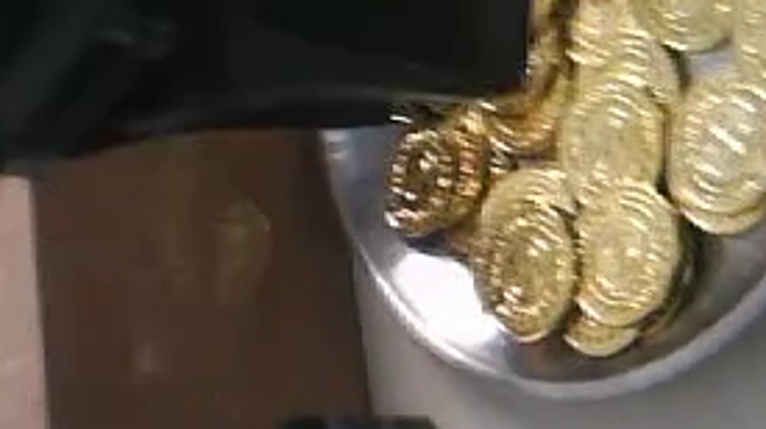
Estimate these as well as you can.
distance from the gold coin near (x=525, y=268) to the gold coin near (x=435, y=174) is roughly 4.8 centimetres
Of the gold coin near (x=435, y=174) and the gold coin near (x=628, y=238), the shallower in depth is the gold coin near (x=628, y=238).
